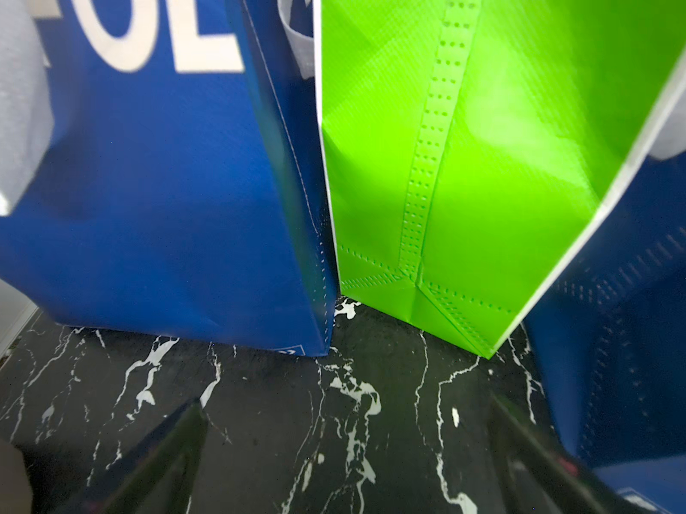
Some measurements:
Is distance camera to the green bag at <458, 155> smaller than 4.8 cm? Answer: no
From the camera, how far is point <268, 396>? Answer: 17 cm
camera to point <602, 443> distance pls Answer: 12 cm
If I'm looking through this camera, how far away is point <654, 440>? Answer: 10 cm
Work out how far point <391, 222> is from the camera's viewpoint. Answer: 12 cm
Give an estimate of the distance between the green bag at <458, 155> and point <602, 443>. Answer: 13 cm
